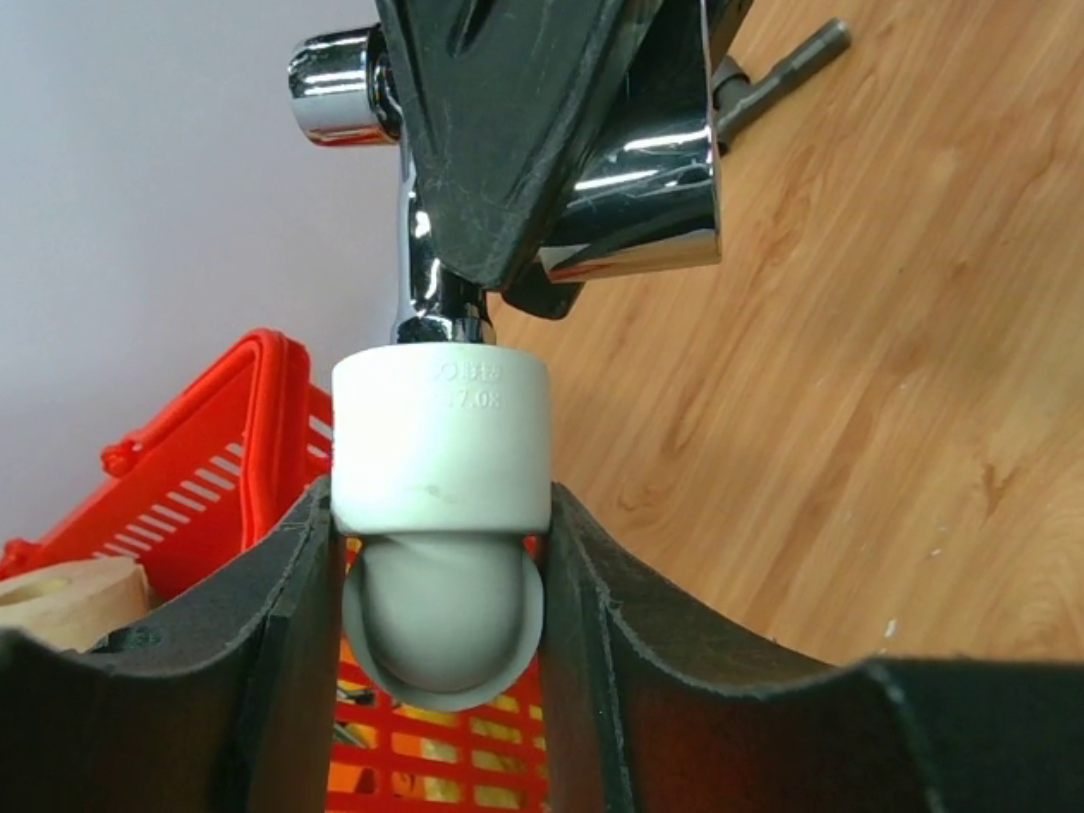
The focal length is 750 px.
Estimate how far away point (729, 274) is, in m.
0.46
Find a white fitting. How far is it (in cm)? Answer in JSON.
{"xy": [440, 404], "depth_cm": 11.3}
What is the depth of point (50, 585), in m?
0.44
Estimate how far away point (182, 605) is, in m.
0.09
